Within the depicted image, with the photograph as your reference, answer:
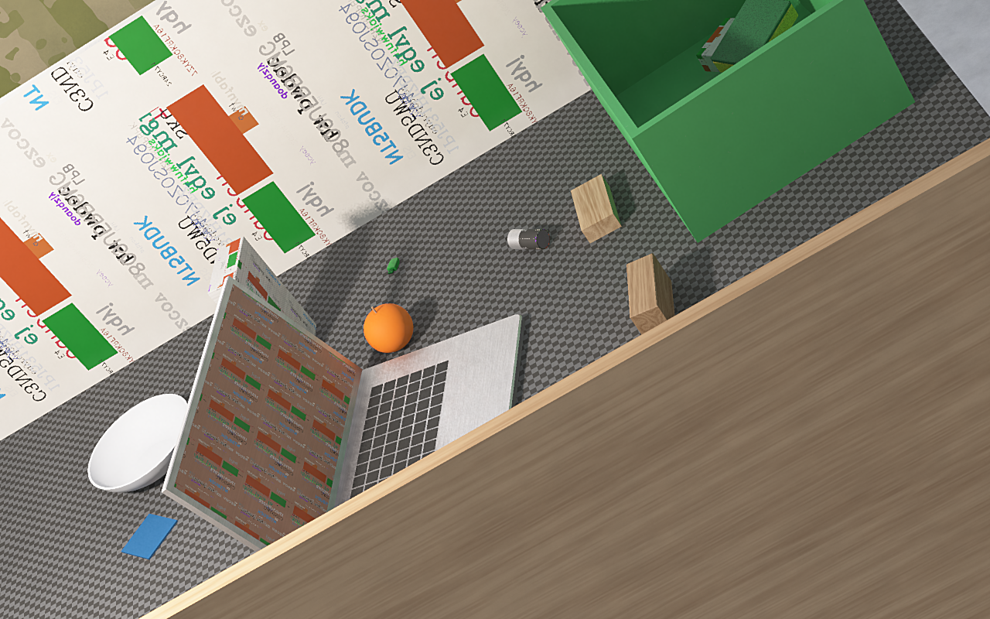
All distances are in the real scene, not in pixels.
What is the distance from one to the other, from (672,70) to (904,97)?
40.9cm

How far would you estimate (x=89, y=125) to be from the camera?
8.261ft

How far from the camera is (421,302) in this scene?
2.403 metres

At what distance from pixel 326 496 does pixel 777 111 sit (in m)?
0.687

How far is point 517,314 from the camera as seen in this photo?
2252 mm

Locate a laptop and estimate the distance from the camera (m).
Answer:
(321, 415), 2.240 m

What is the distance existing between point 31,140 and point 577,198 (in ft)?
2.490

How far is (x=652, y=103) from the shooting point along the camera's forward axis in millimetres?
2445

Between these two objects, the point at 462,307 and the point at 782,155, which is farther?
the point at 462,307

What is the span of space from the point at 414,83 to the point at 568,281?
1.476 ft

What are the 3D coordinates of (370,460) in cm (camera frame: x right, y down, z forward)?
(-14.8, 17.9, 219.9)

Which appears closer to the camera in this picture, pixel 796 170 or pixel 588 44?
pixel 796 170

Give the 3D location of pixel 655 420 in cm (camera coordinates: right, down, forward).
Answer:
(14.0, 9.6, 161.2)

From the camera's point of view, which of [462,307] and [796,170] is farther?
[462,307]

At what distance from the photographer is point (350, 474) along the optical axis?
220.0cm

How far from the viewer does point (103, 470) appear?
2.471 meters

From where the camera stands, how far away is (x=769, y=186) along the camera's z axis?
7.121 feet

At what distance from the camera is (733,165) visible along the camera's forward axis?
84.38 inches
